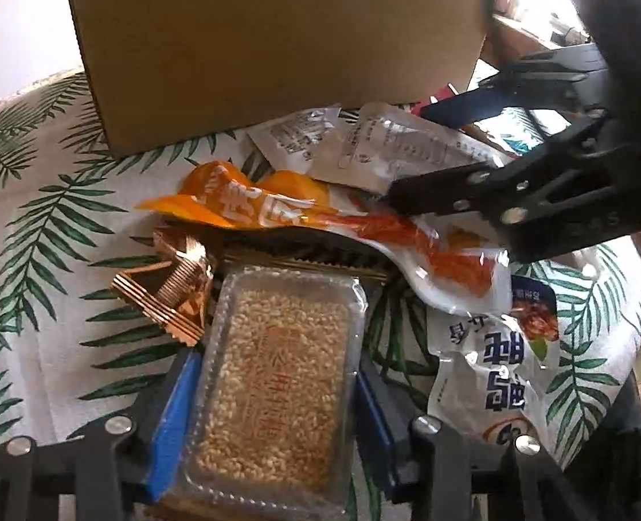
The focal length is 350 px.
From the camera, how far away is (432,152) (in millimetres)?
168

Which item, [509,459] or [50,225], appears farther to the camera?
[50,225]

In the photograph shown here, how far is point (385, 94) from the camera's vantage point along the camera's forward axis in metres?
0.25

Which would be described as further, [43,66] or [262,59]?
[43,66]

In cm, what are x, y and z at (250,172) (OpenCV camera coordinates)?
(-3.8, -4.8, 18.7)

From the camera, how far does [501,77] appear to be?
15.7 cm

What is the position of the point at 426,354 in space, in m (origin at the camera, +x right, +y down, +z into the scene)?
(0.044, 0.038, 0.136)

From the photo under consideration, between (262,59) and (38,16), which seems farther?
(38,16)

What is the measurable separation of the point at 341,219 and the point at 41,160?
0.678 ft

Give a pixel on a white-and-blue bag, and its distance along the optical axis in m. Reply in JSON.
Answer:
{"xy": [502, 368], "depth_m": 0.114}

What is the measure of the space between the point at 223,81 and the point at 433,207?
13.6cm

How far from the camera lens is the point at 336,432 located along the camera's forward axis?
0.308 feet

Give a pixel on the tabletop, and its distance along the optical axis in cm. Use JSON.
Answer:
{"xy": [9, 253], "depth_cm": 13.2}

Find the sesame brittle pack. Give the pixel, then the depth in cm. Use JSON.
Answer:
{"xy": [276, 373], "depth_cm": 10.2}

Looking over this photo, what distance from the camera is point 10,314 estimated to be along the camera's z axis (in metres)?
0.11

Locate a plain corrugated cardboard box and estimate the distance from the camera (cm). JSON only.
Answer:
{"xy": [278, 46], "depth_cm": 17.7}

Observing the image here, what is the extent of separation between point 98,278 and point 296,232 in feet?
0.30

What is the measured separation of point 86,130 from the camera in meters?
0.20

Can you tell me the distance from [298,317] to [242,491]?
5.8 cm

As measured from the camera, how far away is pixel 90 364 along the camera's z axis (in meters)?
0.11

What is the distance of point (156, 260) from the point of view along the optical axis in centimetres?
14.4
